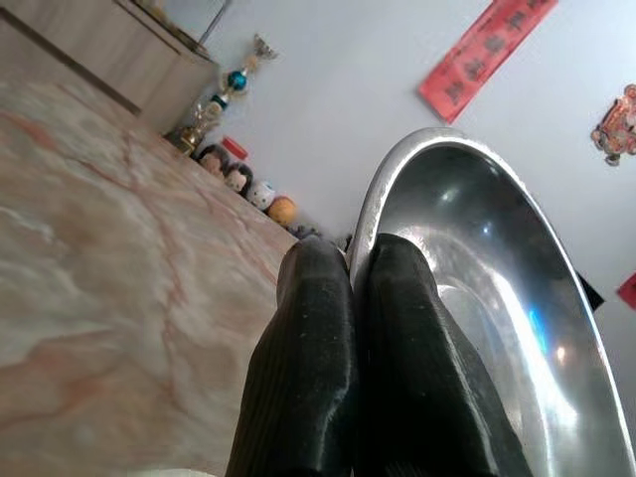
Are the camera and the spot at pixel (153, 406) more than 50 centimetres apart? Return a boolean.
False
Are the camera and the spot at pixel (152, 395) more than 20 centimetres apart? Return a boolean.
True
Are the camera and the spot at pixel (488, 33) more than 80 centimetres apart? Return a boolean.
True
